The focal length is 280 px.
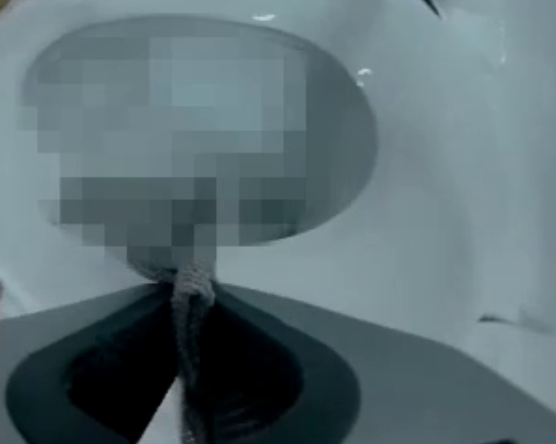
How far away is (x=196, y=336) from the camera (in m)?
0.100

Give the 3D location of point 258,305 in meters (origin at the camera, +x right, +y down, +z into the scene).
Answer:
(-0.006, 0.027, 0.096)

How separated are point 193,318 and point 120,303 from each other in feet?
0.082

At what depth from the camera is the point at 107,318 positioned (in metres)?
0.075

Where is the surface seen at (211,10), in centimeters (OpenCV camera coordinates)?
(-5.5, -20.5, 22.1)

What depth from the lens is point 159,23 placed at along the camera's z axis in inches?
8.31

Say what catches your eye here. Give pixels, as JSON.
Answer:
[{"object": "small grey cloth", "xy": [191, 286]}]

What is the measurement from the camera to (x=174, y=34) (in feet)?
0.696

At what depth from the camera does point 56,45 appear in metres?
0.181

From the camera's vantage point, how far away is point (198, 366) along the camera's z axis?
10.6 cm

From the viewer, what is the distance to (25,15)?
0.158 meters

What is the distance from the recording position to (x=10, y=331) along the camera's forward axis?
5.7cm
